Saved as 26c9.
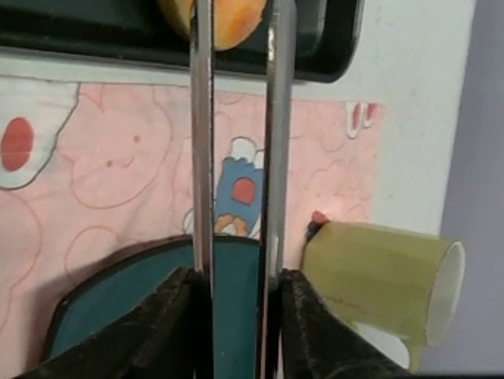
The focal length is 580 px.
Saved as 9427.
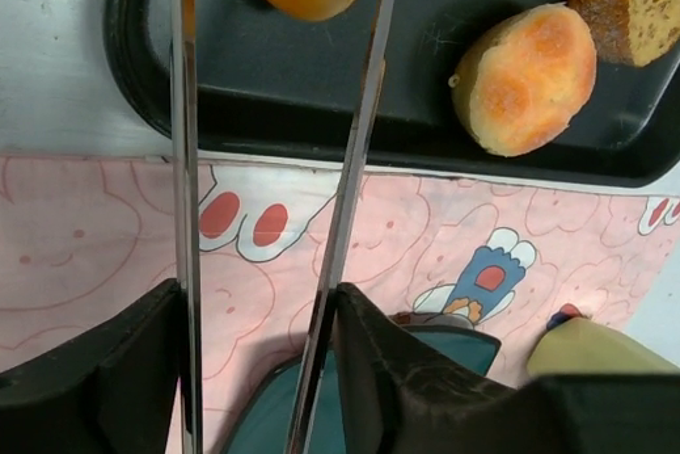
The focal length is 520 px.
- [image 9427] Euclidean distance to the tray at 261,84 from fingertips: 8.9cm
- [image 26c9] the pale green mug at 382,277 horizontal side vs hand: right
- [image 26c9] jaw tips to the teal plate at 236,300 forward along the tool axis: 11.1cm
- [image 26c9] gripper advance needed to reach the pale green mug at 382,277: 15.3cm
